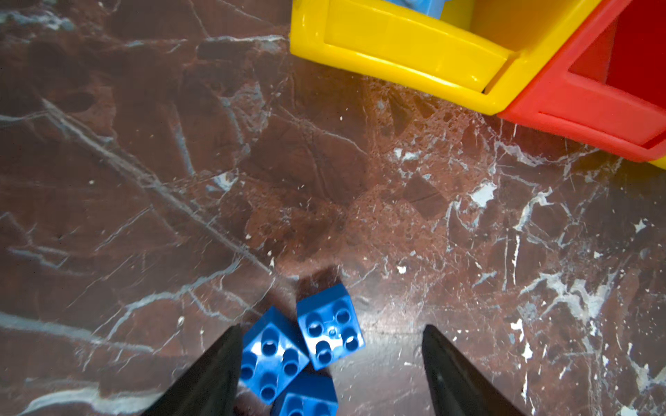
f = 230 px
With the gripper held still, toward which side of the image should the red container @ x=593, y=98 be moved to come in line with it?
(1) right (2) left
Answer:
(2)
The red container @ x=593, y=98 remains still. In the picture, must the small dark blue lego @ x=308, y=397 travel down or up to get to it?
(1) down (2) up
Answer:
(2)
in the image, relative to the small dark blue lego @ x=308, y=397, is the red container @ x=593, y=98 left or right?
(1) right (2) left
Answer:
(1)
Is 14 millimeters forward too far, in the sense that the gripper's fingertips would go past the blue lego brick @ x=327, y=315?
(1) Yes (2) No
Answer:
(2)
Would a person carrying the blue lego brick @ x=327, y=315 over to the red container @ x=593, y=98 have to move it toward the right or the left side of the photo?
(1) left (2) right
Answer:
(2)
